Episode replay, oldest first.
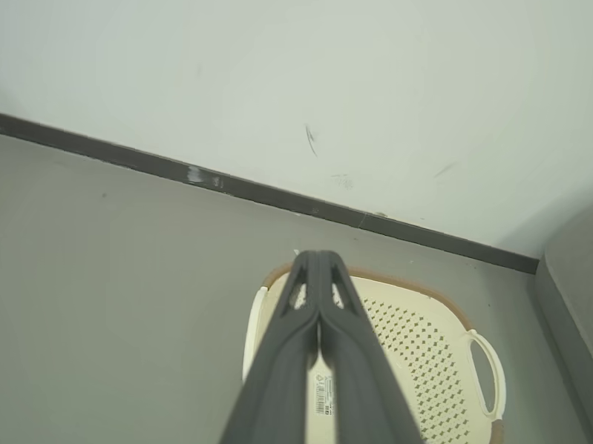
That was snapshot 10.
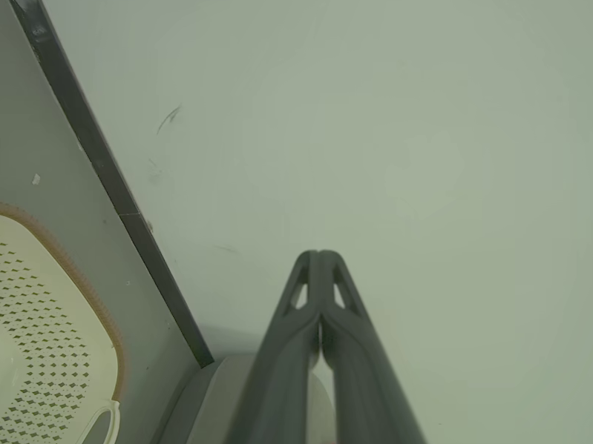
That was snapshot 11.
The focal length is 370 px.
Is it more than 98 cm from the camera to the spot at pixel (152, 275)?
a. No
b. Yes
a
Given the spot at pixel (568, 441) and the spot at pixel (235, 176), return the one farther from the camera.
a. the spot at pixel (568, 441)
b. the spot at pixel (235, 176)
a
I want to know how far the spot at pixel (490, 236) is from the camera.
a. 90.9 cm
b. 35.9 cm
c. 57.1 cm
c
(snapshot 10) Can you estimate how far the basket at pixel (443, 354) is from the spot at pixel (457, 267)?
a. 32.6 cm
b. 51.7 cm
a
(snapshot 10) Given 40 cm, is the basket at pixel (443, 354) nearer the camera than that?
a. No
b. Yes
a
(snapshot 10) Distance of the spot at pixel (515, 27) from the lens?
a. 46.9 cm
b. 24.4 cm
a
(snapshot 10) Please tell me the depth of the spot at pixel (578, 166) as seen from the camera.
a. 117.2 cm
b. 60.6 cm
b
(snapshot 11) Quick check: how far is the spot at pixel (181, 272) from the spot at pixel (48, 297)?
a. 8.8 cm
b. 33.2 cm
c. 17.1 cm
b
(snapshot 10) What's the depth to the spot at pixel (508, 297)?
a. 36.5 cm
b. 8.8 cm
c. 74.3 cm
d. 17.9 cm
c
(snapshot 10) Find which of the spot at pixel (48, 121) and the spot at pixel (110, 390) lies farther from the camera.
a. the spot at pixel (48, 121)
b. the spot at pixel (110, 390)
a
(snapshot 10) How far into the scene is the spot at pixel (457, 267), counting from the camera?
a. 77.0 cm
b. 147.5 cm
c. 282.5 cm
a
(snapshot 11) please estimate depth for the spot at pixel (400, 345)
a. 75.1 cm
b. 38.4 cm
a
